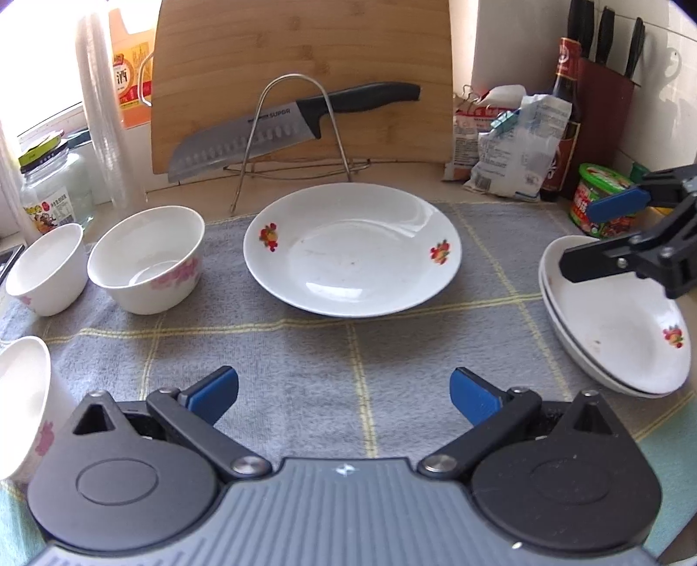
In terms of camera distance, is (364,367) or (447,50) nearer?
(364,367)

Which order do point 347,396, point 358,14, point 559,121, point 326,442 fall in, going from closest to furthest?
point 326,442 → point 347,396 → point 358,14 → point 559,121

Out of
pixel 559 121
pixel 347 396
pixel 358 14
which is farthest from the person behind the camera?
pixel 559 121

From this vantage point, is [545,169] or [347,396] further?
[545,169]

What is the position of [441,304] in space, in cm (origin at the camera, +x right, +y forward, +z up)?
(7.5, 25.1, -0.9)

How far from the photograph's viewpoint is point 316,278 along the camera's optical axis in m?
0.262

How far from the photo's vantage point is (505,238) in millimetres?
317

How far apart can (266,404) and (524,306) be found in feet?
0.712

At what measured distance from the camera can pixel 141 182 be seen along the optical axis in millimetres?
386

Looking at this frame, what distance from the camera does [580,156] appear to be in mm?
348

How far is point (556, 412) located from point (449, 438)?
0.360 feet

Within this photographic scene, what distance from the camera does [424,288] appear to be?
237 millimetres

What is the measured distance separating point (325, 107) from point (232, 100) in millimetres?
104

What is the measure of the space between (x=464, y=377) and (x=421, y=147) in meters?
0.285

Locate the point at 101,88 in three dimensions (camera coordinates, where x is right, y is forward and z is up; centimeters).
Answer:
(-27.6, 23.3, 23.0)

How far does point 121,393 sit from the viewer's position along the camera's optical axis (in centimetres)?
18.5

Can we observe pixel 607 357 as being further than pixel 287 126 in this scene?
No

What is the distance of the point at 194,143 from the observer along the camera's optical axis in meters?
0.306

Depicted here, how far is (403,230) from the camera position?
12.04 inches

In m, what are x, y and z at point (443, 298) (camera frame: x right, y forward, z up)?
(0.078, 0.255, -0.005)

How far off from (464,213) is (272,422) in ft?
0.974

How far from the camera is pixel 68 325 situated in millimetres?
221

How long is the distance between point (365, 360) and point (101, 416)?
167mm
